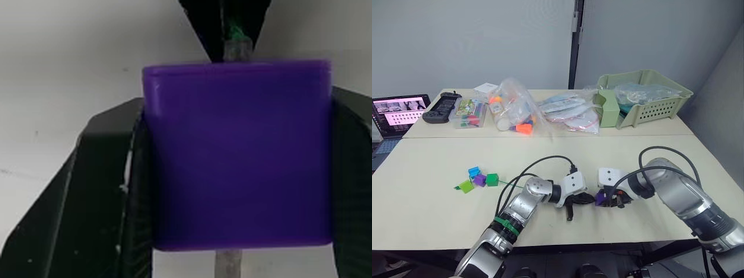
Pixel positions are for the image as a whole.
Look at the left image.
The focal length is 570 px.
Input: need width of the purple block at pixel 238,156
I need it in cm.
Output: Around 2.6 centimeters.
